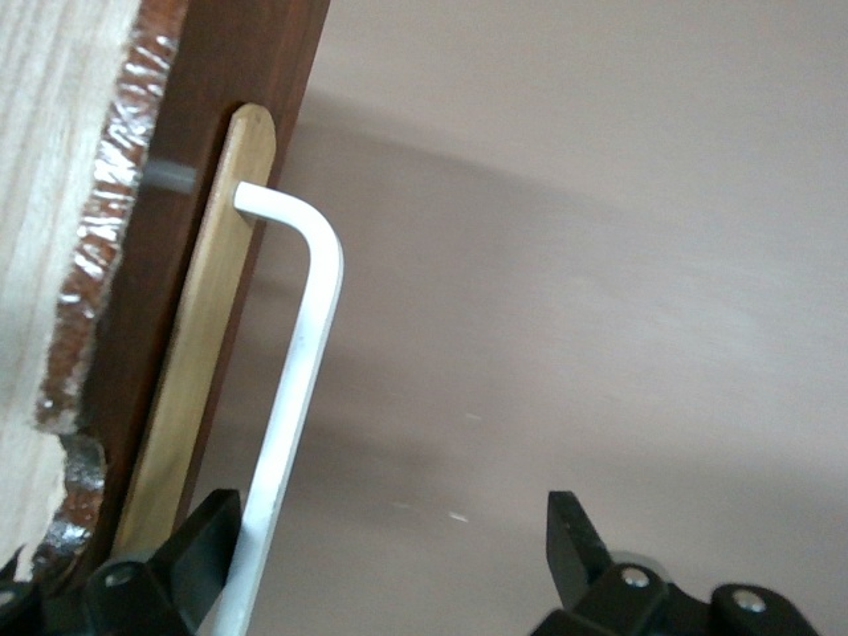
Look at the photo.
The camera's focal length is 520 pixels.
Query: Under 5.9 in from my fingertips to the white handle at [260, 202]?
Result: Yep.
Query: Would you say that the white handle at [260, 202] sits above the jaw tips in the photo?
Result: Yep.
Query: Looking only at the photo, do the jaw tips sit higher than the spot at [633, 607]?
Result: Yep.
